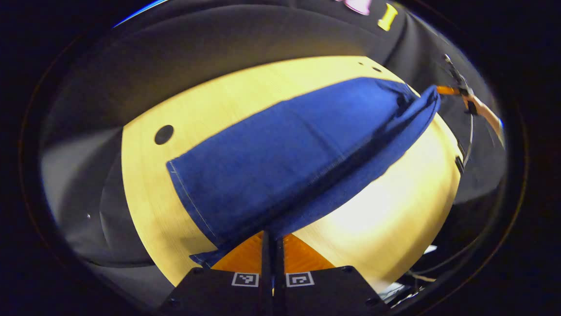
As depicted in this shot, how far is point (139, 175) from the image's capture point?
0.671 feet

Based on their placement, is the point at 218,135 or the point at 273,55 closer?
the point at 218,135

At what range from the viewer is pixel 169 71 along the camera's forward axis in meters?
0.219

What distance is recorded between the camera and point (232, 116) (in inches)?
10.81

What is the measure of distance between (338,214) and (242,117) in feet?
0.825

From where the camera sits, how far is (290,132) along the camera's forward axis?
0.261m

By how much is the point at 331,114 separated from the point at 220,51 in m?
0.289

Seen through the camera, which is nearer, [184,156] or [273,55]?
[184,156]

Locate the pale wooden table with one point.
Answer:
(390, 213)

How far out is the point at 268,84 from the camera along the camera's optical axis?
32.2cm

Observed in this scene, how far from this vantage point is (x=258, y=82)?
12.67 inches

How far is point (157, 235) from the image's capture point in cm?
16.5

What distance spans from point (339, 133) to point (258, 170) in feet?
0.532

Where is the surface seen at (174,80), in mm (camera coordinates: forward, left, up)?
(255, 240, 206)

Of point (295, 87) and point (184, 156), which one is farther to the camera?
point (295, 87)

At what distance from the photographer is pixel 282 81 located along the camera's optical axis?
33.3 cm

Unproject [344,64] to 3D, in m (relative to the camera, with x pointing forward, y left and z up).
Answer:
(0.419, -0.227, 0.371)

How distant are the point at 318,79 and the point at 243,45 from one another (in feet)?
0.700
